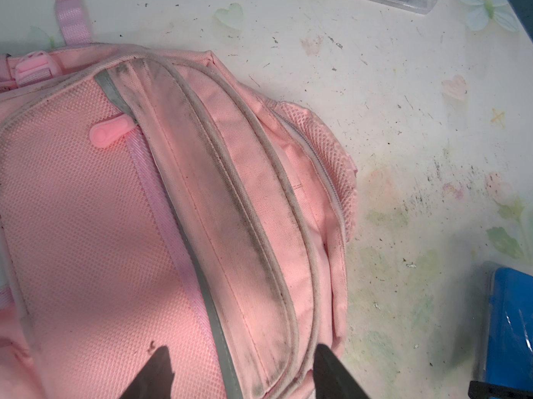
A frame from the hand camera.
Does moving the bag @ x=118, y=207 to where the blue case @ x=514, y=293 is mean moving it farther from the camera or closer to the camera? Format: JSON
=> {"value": "farther"}
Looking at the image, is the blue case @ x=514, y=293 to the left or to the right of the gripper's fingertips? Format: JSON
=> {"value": "right"}
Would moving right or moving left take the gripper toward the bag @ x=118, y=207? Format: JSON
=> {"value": "left"}
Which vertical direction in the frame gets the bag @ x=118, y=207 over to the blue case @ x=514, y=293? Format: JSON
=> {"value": "down"}
